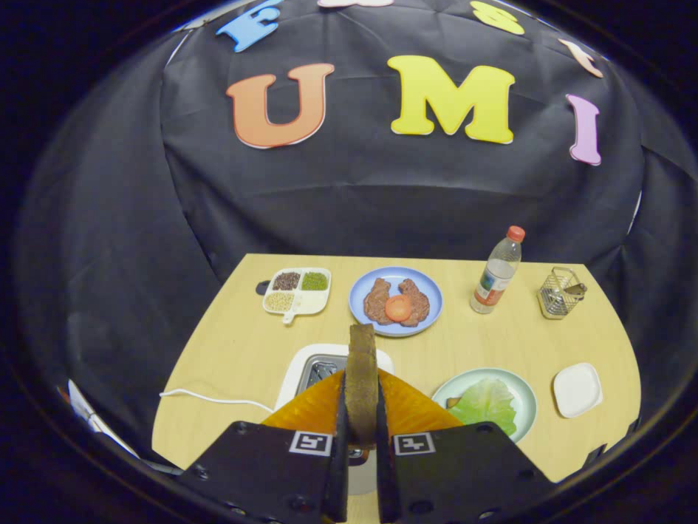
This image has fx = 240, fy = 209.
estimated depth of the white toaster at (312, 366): 24cm
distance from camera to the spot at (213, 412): 28cm
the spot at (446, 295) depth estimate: 52cm
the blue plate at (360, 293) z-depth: 52cm
